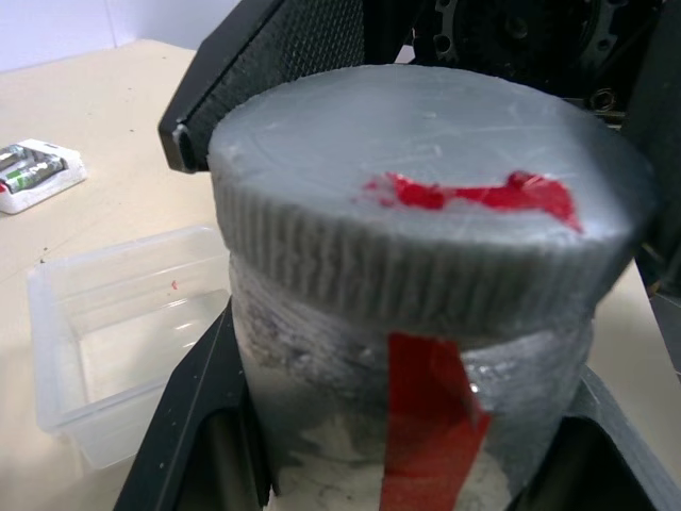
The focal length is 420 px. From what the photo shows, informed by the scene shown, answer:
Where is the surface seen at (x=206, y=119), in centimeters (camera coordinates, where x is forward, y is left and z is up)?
(5.9, 1.9, 1.9)

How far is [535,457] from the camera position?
6.1cm

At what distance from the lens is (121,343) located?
0.765 feet

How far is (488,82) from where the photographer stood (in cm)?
7.2

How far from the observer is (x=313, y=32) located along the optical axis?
2.70 inches

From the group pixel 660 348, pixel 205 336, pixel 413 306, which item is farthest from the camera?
pixel 660 348

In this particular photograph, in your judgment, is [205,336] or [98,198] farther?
[98,198]

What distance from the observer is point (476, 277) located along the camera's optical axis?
49 millimetres

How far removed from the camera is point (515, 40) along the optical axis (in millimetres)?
94

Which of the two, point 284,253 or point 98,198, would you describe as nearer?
point 284,253

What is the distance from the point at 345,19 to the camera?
0.077 m

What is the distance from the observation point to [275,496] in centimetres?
7.0

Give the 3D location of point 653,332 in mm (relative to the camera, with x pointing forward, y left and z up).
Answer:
(281, -213, -52)

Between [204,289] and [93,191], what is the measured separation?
167mm

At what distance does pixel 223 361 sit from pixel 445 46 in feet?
0.282

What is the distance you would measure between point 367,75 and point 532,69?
0.052 metres

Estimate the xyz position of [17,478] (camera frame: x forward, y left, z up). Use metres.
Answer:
(0.173, 0.134, -0.093)

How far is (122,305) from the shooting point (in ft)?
0.830

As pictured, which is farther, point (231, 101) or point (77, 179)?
point (77, 179)

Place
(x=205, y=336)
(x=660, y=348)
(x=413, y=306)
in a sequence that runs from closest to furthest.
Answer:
1. (x=413, y=306)
2. (x=205, y=336)
3. (x=660, y=348)

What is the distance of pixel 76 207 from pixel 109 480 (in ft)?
0.779

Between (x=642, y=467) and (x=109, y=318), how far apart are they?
0.259m

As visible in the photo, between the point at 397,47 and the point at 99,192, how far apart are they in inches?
13.20
